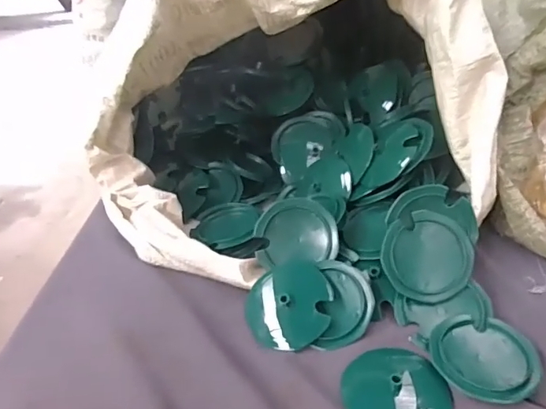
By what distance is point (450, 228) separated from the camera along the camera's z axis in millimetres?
399

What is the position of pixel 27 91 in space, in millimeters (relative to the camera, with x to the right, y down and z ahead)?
(-1112, -512, 2107)

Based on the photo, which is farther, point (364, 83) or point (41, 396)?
point (364, 83)

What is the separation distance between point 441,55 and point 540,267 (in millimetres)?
219

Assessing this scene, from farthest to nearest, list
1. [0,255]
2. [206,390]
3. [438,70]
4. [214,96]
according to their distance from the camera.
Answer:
[0,255] → [214,96] → [438,70] → [206,390]

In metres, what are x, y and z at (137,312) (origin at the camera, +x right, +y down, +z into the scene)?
(-0.121, 0.096, 0.417)

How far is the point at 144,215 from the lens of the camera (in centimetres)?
46.2

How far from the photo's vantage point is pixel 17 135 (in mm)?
1959

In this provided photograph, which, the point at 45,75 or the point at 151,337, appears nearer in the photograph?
the point at 151,337

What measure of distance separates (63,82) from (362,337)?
2220mm

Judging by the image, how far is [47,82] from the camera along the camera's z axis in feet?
7.154

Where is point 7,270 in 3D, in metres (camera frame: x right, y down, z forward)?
(-0.697, 0.174, 1.232)

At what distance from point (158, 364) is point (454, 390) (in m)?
0.224

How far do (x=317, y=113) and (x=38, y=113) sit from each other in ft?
6.116

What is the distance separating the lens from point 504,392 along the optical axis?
328 millimetres

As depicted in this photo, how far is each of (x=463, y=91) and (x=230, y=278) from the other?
277mm

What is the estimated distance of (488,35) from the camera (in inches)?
16.28

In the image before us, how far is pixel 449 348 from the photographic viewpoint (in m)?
0.358

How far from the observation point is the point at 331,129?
1.844 ft

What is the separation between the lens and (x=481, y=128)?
43.1cm

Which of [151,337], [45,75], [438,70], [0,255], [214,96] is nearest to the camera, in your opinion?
[151,337]

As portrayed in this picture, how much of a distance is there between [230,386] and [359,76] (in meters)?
0.436

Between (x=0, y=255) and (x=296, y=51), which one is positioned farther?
(x=0, y=255)
